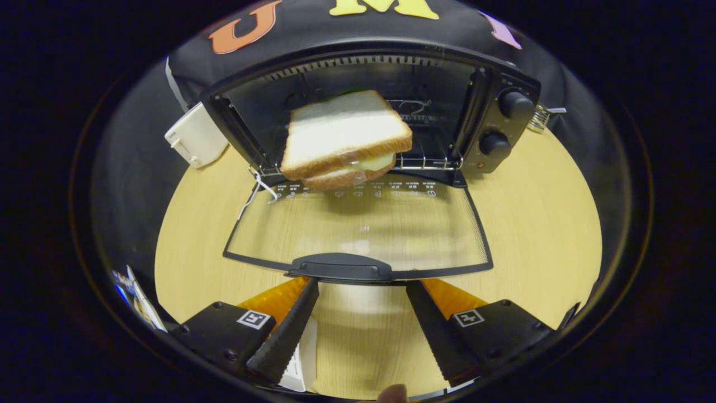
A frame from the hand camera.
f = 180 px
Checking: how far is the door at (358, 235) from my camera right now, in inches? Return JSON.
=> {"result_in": 7.4}
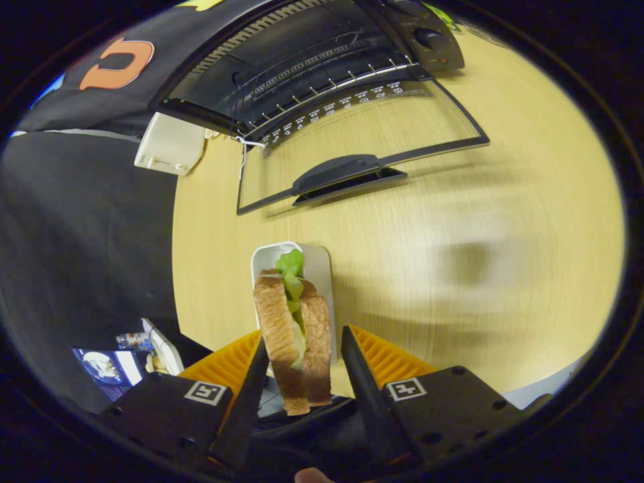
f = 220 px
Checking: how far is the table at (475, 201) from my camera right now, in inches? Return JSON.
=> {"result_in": 5.7}
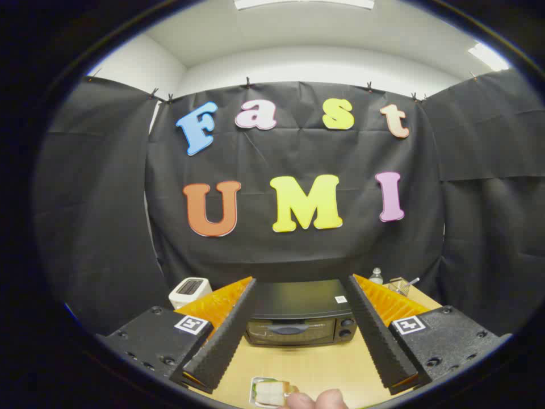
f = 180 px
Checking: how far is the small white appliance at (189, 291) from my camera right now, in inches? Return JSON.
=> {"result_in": 23.9}
